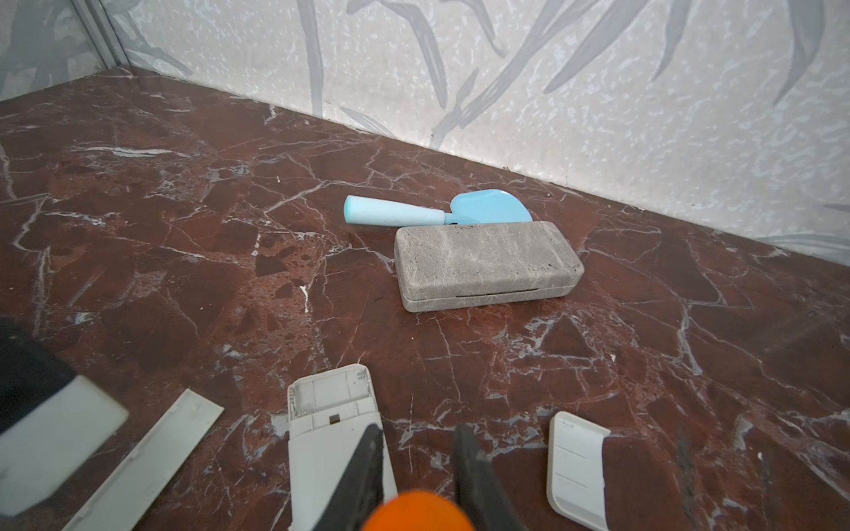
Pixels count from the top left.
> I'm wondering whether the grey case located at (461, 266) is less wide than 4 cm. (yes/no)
No.
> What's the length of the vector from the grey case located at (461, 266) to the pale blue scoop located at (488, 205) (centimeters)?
About 12.1 cm.
